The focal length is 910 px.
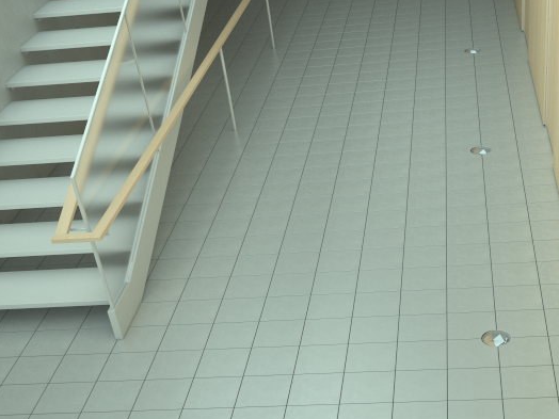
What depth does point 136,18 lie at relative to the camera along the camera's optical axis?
24.2 ft

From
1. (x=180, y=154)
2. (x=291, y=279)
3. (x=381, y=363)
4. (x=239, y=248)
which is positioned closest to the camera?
(x=381, y=363)

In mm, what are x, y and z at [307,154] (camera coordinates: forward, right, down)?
(8880, 275, -496)

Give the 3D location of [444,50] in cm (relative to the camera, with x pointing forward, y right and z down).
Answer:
(1116, 194, -181)

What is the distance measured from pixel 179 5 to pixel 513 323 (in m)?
4.34

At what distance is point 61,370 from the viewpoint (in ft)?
20.0

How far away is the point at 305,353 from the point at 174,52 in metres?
3.41

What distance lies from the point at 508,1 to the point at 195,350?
835cm

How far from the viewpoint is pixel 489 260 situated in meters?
6.61

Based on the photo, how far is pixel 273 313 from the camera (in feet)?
20.9

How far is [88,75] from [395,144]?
2.78 m

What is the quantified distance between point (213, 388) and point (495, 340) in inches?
71.5

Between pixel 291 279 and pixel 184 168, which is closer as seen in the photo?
pixel 291 279

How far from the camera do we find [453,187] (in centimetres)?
781

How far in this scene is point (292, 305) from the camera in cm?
642

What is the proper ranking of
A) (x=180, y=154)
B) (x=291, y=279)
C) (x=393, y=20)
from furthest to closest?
(x=393, y=20) > (x=180, y=154) > (x=291, y=279)

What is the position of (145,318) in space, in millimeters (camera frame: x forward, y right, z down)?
(6547, -949, 772)

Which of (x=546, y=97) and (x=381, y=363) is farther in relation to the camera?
(x=546, y=97)

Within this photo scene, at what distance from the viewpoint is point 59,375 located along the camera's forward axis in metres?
6.03

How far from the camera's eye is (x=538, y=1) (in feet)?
30.0

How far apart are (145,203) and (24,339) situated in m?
1.38

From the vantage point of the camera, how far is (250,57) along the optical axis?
11.9m

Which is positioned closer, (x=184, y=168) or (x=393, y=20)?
(x=184, y=168)
